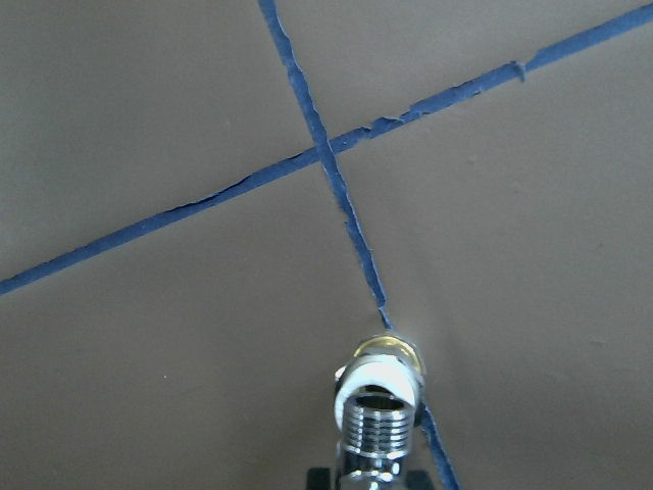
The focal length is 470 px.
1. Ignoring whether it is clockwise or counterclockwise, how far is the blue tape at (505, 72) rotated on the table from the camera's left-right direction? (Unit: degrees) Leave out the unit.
21
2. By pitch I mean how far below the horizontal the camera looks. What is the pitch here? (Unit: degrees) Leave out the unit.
79
